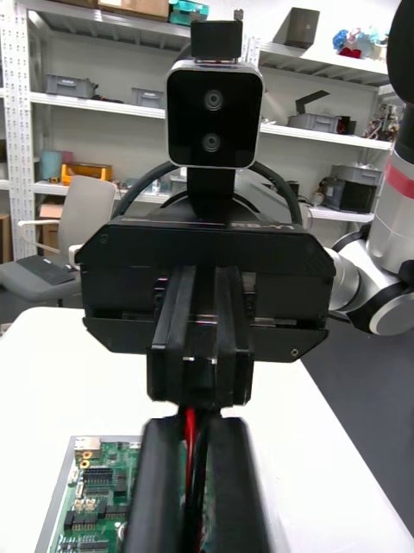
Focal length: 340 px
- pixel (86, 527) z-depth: 0.3 m
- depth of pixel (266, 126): 2.4 m
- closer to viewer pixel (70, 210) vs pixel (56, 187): pixel (70, 210)
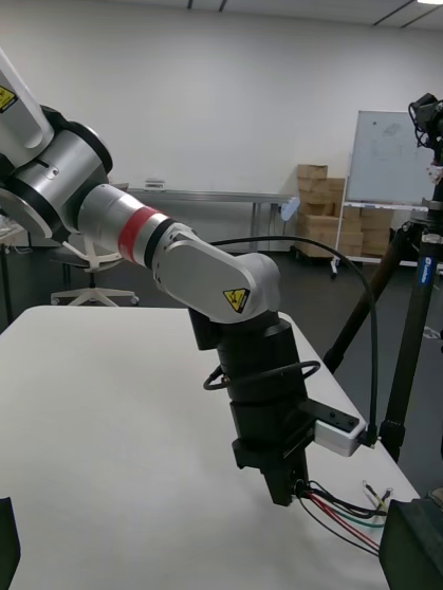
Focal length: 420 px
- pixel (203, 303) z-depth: 0.4 m
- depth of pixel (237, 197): 5.1 m
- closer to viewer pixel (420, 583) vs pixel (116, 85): pixel (420, 583)
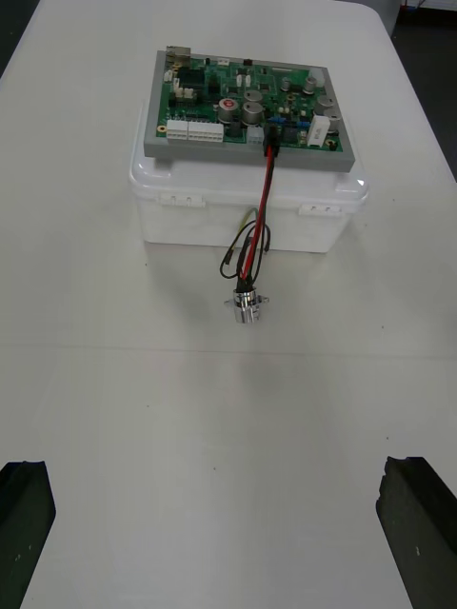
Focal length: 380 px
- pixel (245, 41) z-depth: 0.7 m
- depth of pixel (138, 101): 0.6 m
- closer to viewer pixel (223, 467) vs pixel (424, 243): pixel (223, 467)
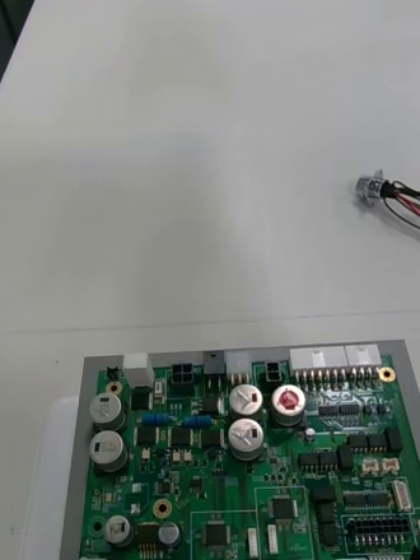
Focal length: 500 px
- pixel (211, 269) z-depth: 0.5 m
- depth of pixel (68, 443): 0.3 m
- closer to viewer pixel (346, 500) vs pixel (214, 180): pixel (346, 500)
